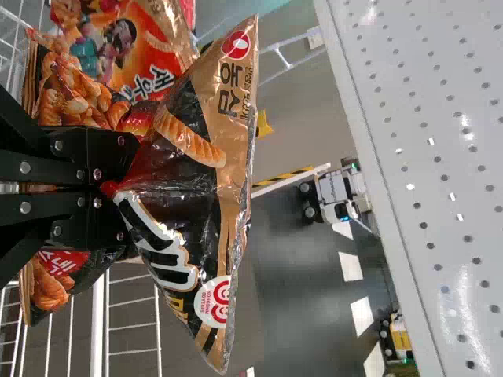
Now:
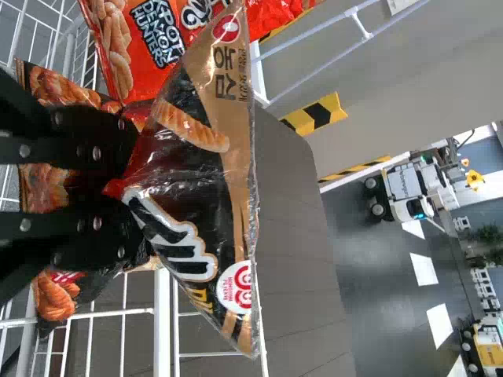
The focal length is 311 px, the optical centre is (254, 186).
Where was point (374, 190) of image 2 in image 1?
[307, 194]
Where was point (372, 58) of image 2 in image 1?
[294, 84]
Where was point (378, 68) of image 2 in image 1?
[298, 93]
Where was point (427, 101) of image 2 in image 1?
[338, 123]
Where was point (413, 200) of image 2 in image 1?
[339, 204]
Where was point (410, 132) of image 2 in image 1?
[327, 147]
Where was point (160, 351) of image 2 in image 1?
[95, 305]
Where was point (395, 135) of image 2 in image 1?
[315, 149]
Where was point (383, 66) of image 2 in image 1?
[302, 92]
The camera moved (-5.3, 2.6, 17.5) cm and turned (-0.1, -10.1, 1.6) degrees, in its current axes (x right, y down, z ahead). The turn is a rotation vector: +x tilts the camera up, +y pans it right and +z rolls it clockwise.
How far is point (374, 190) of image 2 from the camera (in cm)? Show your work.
Match in image 1: (307, 194)
Lens distortion: small
Corrected for the turn = (307, 194) rotated by (0.1, 10.1, -1.6) degrees = (366, 191)
Parallax in x = 366 - 374 = -8 px, too small to triangulate
Depth by eye ~ 415.5 cm
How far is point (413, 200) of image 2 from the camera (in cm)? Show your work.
Match in image 1: (339, 204)
Lens distortion: small
Corrected for the turn = (339, 204) rotated by (0.1, 10.1, -1.6) degrees = (402, 201)
Parallax in x = 402 - 413 = -11 px
Pixels from centre = 402 - 254 = 148 px
Depth = (focal length * move right - pixels from centre * move ahead) / parallax = (311 * (-5.3) - 148 * 17.5) / (-11) = (-1648.3 - 2590) / (-11) = -4238.3 / (-11) = 385.3 cm
